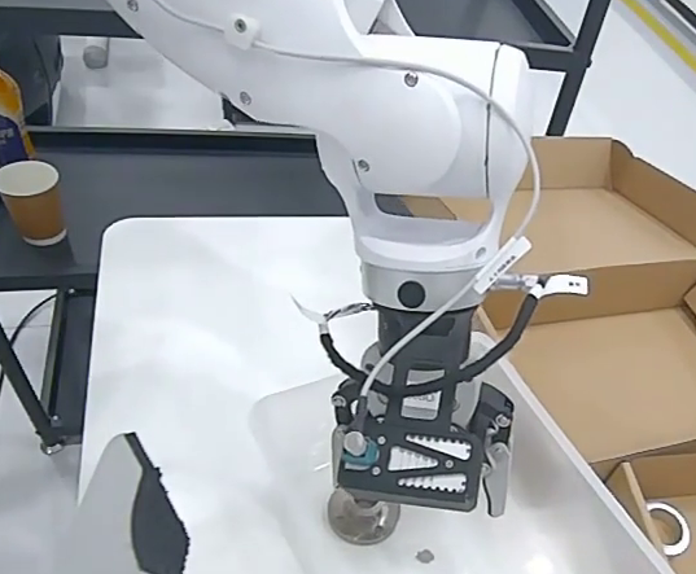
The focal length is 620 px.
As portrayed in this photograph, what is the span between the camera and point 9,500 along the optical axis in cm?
111.6

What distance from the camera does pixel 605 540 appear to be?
0.385m

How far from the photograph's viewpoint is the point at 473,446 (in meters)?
0.315

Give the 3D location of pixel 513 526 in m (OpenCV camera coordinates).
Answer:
(0.121, 0.187, 0.451)

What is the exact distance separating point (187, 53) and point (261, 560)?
1.035 feet

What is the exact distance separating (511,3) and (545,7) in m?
0.056

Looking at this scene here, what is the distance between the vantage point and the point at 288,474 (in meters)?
0.478

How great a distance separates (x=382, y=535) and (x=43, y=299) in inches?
45.64

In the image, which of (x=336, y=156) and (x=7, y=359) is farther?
(x=7, y=359)

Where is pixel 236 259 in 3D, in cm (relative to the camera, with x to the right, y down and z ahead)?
(-10.5, -1.9, 63.8)

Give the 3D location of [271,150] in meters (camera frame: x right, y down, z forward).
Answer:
(-0.122, -0.207, 1.088)

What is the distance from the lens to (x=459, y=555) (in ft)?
1.431

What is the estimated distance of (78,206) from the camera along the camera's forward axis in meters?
0.986

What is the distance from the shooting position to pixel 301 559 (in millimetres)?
434

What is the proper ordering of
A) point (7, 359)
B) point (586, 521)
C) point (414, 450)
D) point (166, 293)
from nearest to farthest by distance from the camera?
point (414, 450) → point (586, 521) → point (166, 293) → point (7, 359)

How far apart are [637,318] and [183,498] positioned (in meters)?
0.464

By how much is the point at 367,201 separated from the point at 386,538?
0.250 meters

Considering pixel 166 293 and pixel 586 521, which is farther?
pixel 166 293

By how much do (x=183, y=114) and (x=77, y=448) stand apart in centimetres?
100.7

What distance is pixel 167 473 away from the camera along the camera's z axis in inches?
18.83

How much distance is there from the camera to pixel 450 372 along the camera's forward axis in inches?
13.44

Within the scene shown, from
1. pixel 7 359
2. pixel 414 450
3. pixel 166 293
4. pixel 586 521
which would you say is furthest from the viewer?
pixel 7 359

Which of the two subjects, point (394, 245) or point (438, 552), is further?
point (438, 552)
